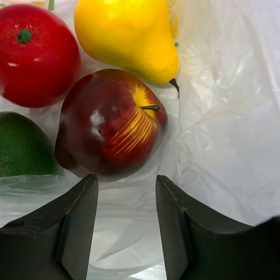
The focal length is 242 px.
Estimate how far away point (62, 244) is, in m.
0.077
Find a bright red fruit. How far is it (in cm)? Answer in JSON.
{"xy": [27, 55], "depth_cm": 16.1}
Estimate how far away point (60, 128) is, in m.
0.171
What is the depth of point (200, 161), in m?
0.194
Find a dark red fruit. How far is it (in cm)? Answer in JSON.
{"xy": [109, 122], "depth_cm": 14.9}
